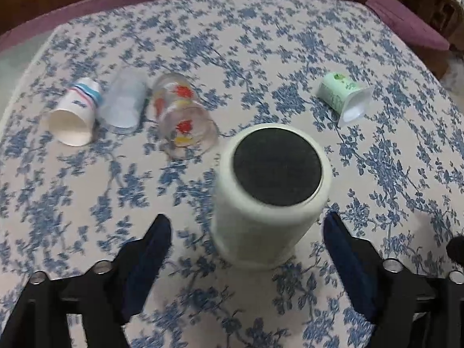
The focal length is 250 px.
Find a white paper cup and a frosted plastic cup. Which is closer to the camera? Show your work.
White paper cup: pixel (70, 123), depth ≈ 26.8 cm
Frosted plastic cup: pixel (191, 141), depth ≈ 30.9 cm
Depths: 26.8 < 30.9
Answer: white paper cup
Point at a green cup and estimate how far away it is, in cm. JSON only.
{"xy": [348, 97], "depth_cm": 30.1}
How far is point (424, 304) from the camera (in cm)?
5.5
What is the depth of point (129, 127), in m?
0.32
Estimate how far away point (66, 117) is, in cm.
26.0
